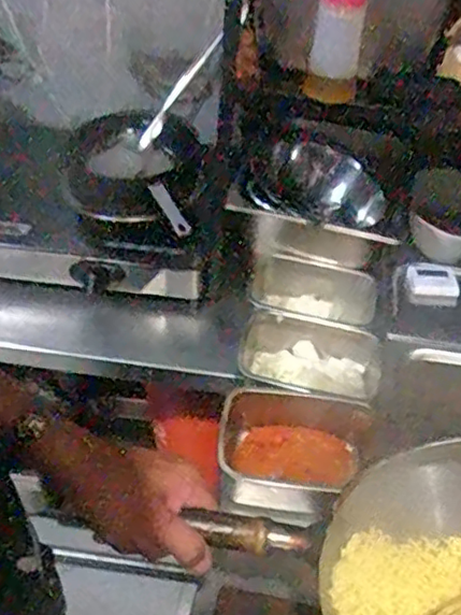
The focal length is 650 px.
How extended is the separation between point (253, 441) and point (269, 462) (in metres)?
0.033

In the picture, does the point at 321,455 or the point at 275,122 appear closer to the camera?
the point at 321,455

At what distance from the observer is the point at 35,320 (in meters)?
1.014

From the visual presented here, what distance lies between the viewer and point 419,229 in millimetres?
1098

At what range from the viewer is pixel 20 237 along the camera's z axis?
101.7cm

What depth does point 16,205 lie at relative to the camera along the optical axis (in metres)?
1.040

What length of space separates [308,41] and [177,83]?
1.220 ft

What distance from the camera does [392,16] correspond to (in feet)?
2.990

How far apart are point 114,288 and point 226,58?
17.13 inches

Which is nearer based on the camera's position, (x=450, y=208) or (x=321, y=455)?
(x=321, y=455)

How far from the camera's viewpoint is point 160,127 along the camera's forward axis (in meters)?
1.103

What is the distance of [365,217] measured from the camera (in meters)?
1.154

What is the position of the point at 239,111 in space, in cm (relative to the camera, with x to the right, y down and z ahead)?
(1.5, -32.7, 110.0)

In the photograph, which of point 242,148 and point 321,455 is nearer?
point 321,455

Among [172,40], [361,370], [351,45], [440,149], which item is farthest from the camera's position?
[172,40]

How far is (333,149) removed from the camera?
3.704ft

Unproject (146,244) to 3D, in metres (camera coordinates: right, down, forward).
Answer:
(-0.128, -0.096, 1.002)

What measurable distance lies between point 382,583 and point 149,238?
2.120ft

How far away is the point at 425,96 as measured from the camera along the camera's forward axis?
37.47 inches

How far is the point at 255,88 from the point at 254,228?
9.76 inches

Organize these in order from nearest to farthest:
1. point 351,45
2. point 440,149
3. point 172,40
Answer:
point 351,45 → point 440,149 → point 172,40

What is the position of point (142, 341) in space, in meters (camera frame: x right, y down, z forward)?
(-0.135, 0.052, 1.004)

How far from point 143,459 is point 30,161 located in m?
0.765
